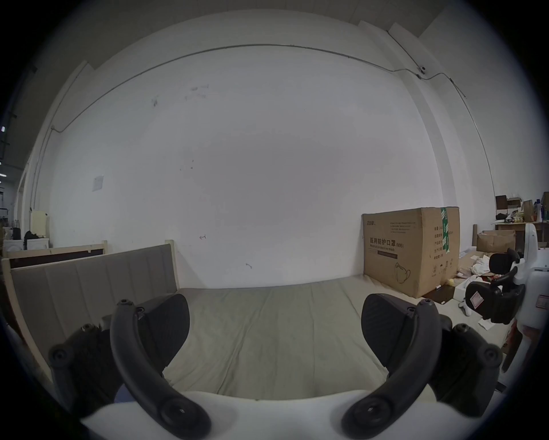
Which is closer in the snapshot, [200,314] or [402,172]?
[200,314]

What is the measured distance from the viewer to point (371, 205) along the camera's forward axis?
121.6cm

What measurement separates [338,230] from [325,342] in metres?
0.87

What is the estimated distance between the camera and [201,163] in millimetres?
1134

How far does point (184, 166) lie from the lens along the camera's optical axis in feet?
3.69

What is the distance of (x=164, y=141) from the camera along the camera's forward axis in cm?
111.6

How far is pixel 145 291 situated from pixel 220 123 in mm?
1327

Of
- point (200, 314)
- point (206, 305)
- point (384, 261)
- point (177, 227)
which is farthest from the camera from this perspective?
point (177, 227)

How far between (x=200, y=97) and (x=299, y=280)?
183.7 cm

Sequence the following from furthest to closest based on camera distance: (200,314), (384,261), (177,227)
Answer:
(177,227) > (384,261) > (200,314)

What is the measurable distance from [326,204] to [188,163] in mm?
1133

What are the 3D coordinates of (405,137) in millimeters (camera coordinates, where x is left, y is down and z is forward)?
(-1451, -928, 1259)

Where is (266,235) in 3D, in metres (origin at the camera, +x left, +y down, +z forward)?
(0.060, 0.106, 1.154)

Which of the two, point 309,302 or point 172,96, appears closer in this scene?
point 309,302

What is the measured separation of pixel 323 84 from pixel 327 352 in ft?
6.67

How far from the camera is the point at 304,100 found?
1.21 m

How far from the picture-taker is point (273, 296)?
0.95 meters

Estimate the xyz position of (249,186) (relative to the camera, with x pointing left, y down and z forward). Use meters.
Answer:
(0.182, -0.248, 1.156)

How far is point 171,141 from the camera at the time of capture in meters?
1.12

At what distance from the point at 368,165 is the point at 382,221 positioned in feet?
1.84

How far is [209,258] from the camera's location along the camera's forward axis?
3.666 ft

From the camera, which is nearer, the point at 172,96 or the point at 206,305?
the point at 206,305

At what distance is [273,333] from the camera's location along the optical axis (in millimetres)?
559
